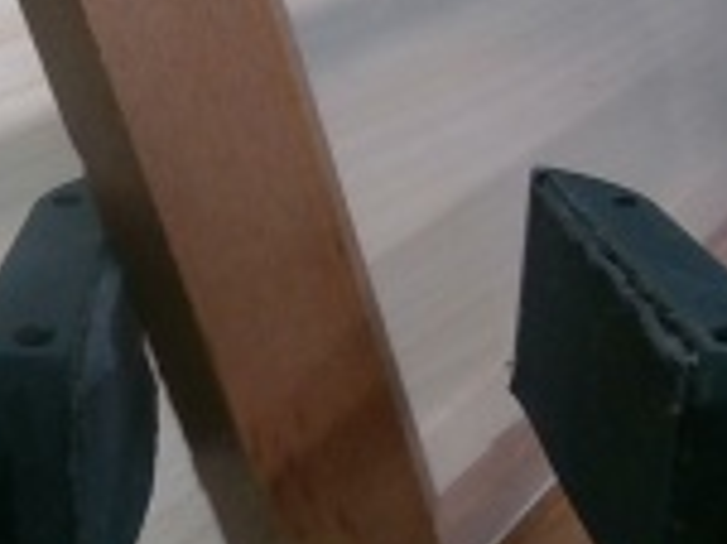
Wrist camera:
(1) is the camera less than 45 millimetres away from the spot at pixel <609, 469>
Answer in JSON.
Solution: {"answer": false}
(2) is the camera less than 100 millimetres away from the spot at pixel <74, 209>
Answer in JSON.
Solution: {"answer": true}
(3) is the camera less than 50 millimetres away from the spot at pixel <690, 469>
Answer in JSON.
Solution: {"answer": false}
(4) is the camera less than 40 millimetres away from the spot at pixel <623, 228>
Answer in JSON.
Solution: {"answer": false}
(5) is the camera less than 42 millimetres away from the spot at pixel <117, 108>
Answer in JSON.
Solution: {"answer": false}
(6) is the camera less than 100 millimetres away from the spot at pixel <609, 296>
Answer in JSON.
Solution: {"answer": true}
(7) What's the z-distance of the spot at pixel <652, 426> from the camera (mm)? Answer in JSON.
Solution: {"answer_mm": 77}
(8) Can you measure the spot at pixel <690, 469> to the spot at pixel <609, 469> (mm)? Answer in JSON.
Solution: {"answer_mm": 10}
